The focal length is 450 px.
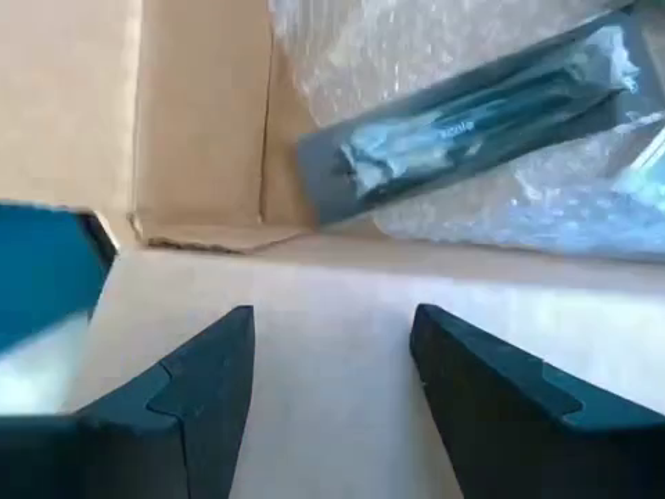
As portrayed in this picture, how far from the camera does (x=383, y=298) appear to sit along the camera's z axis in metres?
0.120

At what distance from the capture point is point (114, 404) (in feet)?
0.193

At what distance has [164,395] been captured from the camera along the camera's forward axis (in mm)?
61

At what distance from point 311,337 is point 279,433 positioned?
24mm

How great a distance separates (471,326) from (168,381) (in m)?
0.059

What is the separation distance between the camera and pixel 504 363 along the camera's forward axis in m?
0.076

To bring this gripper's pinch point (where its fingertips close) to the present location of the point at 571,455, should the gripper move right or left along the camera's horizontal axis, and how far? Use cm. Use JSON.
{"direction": "right", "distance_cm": 2.7}

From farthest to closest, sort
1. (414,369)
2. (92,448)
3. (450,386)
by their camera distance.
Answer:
(414,369), (450,386), (92,448)

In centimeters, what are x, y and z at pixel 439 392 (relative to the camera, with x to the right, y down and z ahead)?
(2.2, 2.9, 9.4)

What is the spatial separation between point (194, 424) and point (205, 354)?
0.059 feet

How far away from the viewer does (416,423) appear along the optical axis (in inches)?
4.26

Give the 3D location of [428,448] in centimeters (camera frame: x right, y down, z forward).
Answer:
(2.2, 4.6, 10.6)

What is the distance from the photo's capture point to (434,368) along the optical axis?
96 mm

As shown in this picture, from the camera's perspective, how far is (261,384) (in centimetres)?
11.1

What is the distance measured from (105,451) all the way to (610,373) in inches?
4.55

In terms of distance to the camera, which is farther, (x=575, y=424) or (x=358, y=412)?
(x=358, y=412)

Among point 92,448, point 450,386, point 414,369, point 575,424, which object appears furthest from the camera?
point 414,369

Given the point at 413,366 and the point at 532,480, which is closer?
the point at 532,480

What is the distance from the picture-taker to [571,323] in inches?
4.59

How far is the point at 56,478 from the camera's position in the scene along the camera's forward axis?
0.110 feet

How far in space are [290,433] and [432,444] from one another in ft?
0.110

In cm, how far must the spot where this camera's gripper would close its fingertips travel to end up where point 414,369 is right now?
2.1

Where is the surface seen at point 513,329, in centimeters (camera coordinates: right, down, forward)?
(4.5, 2.0, 11.6)

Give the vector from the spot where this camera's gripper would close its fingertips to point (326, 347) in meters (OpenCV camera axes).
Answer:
(-0.004, 0.006, 0.005)

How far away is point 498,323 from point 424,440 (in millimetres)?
34

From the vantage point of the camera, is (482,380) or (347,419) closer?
(482,380)
